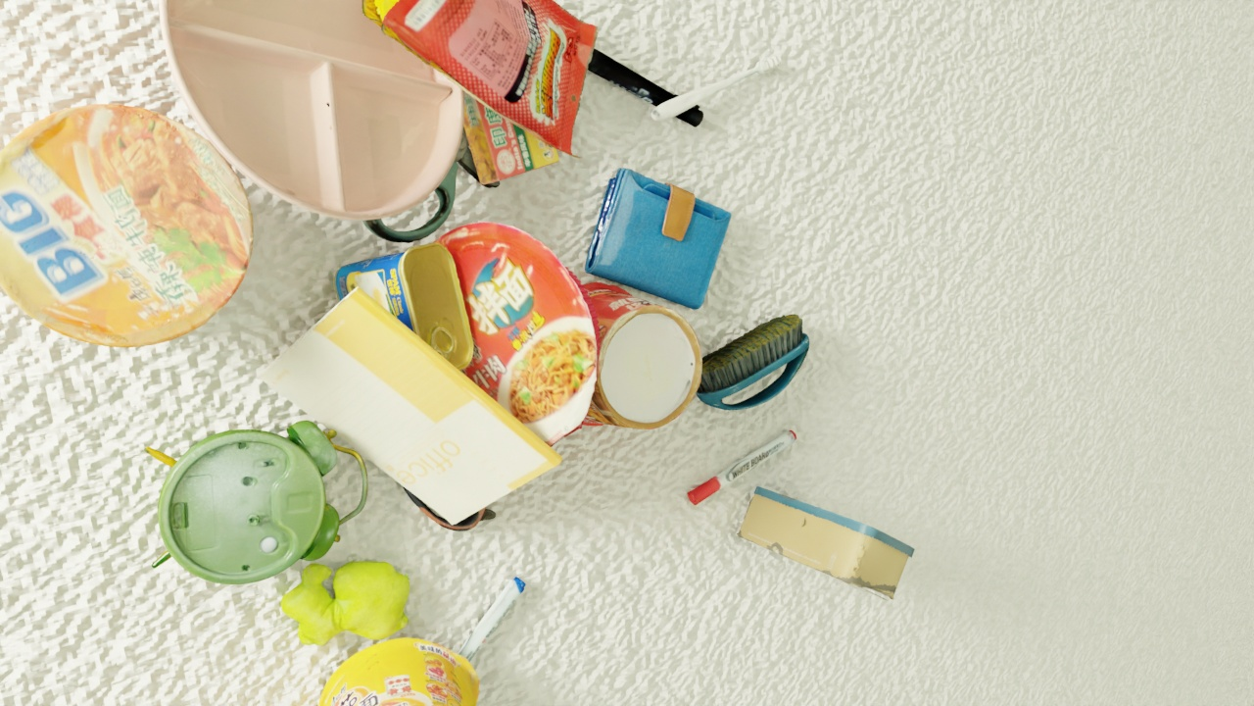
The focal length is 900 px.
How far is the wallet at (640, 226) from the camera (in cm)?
86.6
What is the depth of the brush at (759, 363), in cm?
93.0
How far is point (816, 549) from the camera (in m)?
0.89
